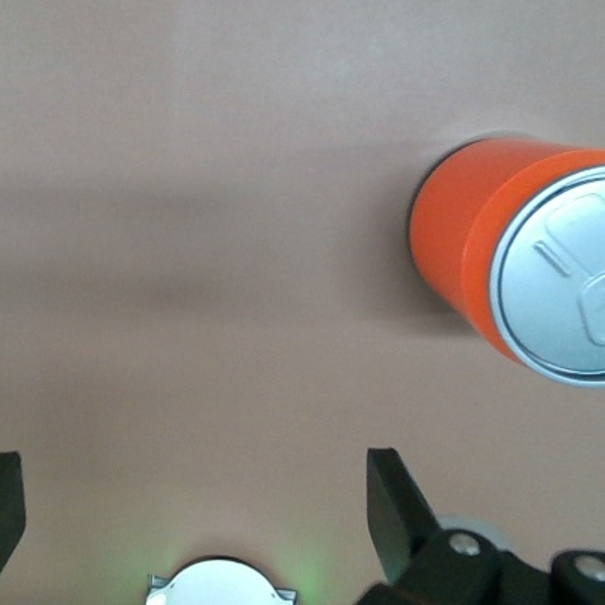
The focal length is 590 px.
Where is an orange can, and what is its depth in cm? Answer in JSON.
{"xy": [571, 251], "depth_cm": 41.1}
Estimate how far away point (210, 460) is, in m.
0.692
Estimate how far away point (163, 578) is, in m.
0.735
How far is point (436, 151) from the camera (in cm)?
59.5
